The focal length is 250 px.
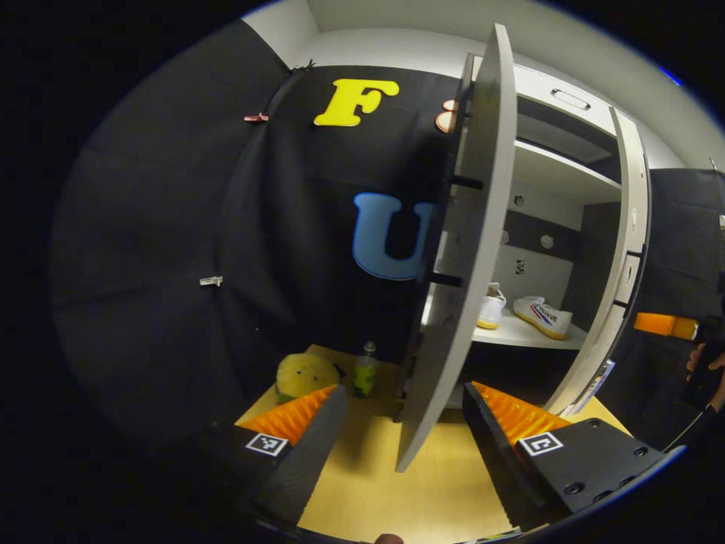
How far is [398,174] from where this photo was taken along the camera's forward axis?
2.401 ft

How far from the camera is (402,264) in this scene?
0.759m

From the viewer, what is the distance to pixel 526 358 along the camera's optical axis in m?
0.620

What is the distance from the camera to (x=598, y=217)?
0.436 m

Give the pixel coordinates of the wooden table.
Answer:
(412, 490)

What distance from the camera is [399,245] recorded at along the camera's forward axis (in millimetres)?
754

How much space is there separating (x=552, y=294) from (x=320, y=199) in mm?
862

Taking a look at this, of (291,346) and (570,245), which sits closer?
(570,245)

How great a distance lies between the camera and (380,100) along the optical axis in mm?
714

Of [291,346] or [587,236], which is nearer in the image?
[587,236]

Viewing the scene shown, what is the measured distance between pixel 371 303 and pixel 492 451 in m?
0.743

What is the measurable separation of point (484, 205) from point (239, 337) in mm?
986

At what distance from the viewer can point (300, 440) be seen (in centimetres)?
8.0

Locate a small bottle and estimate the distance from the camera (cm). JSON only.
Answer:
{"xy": [366, 370], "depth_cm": 59.0}

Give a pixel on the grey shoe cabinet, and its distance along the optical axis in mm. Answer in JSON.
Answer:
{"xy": [563, 169], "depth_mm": 367}

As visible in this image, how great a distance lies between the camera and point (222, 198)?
733 mm

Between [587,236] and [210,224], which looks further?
[210,224]

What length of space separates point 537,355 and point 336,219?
86.8 cm

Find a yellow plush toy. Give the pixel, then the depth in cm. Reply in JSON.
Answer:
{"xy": [306, 374], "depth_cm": 54.7}

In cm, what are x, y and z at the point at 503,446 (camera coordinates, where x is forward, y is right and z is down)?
(6.1, 5.3, 8.3)

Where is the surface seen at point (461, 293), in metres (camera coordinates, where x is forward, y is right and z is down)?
(0.185, 0.081, 0.020)
